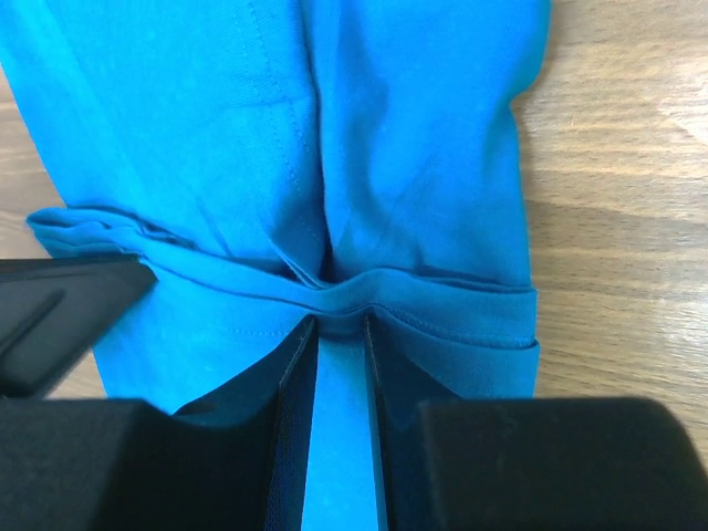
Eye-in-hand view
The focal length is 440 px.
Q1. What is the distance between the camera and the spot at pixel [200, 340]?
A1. 7.2 inches

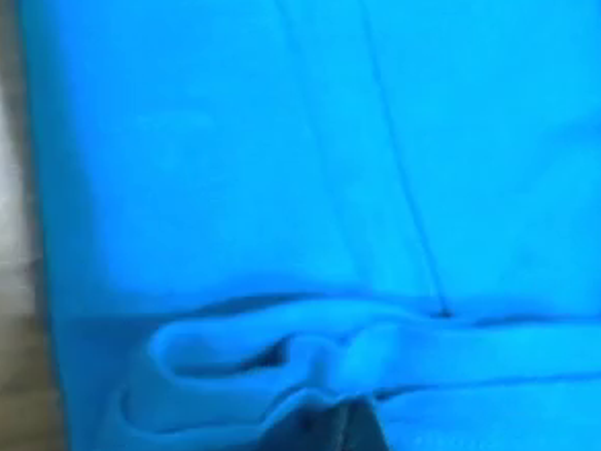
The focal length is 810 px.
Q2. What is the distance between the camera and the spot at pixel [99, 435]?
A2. 4.6 inches

